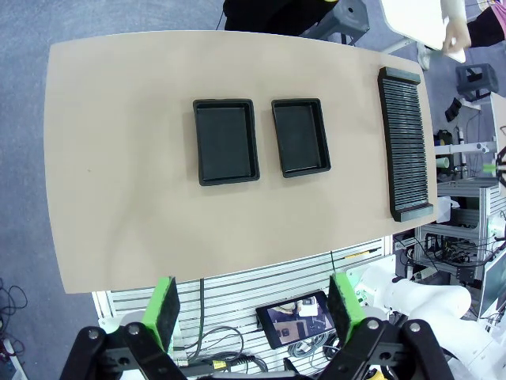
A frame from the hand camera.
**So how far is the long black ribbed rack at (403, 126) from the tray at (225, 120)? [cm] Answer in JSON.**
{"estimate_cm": 57.2}

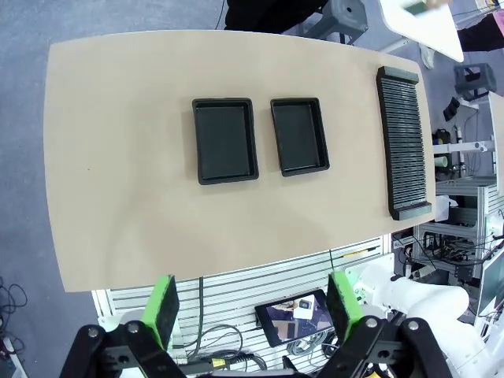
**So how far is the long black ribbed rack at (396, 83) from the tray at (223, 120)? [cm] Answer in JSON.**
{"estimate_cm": 58.9}

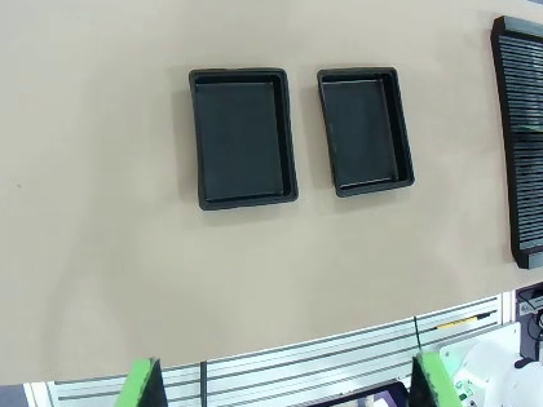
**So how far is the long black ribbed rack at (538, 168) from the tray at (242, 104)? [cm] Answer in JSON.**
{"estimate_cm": 58.5}

